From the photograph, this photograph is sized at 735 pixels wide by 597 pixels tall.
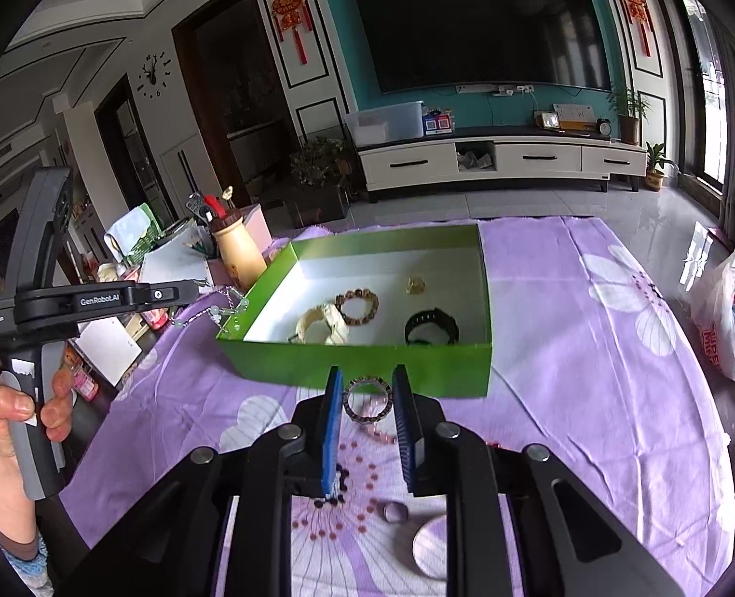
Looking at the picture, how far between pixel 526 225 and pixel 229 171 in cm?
273.3

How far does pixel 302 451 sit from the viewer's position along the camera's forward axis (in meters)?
0.07

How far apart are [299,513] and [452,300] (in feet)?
0.94

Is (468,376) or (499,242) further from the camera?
(499,242)

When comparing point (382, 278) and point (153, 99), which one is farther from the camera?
point (153, 99)

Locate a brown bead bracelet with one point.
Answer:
(357, 299)

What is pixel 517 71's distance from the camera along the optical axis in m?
1.31

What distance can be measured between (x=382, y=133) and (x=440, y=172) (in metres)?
0.43

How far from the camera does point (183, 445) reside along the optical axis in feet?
0.86

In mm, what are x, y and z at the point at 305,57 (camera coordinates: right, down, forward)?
(-440, -1693, 1544)

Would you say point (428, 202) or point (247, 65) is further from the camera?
point (247, 65)

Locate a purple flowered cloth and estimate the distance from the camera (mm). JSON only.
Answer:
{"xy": [591, 371], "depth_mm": 224}

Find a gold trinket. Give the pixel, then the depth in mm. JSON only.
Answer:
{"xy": [415, 285], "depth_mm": 380}

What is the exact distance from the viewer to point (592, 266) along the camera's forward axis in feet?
1.10

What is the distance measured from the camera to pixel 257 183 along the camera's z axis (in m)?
2.97

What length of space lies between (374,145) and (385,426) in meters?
1.77

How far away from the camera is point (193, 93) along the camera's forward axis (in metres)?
1.80

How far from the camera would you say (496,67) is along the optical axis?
4.388 ft

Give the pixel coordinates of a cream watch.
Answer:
[323,323]

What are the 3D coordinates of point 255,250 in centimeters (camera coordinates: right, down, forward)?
(-19.8, -8.5, 49.7)

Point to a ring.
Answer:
(396, 512)

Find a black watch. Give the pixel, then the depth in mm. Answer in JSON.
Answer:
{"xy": [431, 328], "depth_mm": 326}

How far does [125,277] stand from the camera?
0.42 metres
